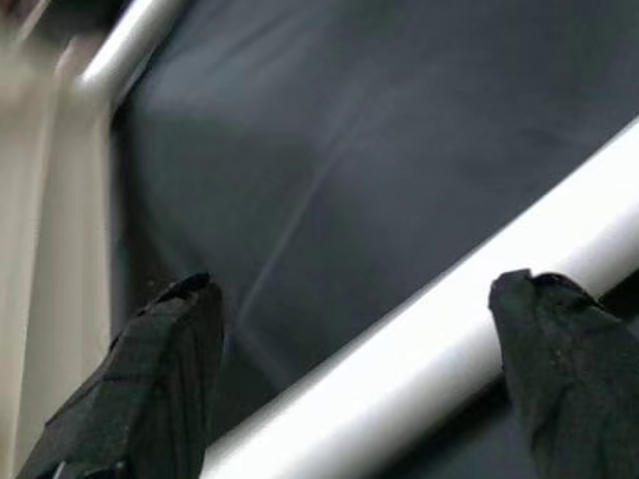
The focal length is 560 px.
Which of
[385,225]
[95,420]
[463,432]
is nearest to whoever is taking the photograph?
[95,420]

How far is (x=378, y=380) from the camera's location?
0.18m

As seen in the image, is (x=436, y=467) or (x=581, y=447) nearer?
(x=581, y=447)

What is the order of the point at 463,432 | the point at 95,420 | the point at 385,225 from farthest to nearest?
the point at 385,225 > the point at 463,432 > the point at 95,420

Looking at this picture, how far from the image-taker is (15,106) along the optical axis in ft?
1.43

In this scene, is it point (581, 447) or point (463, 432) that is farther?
point (463, 432)

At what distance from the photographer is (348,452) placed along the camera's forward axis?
7.12 inches

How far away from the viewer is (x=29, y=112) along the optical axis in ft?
1.46

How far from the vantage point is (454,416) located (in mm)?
179

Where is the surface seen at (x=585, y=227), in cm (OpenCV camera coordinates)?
(7.4, -0.4, 15.5)

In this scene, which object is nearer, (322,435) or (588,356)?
(588,356)

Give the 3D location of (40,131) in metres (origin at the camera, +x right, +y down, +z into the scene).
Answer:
(-0.222, -0.086, 0.436)

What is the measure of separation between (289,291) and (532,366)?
195 mm

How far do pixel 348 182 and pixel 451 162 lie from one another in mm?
59

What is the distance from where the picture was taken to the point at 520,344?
3.54 inches

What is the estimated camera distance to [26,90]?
468mm

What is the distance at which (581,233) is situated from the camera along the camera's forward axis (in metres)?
0.15

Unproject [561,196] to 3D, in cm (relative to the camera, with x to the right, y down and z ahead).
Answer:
(7.1, -1.3, 16.4)

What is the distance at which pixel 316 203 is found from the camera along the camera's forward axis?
28.9cm

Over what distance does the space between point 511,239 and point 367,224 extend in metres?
0.10

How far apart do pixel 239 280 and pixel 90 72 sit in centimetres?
35.6

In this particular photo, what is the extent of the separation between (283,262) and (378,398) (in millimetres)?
124

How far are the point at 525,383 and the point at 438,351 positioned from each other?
80 millimetres
